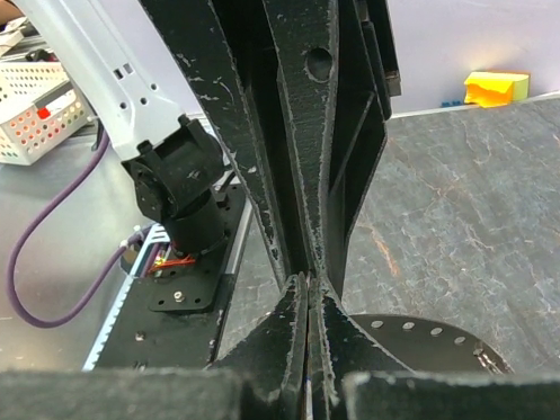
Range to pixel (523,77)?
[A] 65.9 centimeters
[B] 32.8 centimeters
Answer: [A]
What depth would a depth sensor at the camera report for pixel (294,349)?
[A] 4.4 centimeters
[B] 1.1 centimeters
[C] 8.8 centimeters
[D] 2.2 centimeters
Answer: [C]
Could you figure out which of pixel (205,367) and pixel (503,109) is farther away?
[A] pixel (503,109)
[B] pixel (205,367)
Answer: [A]
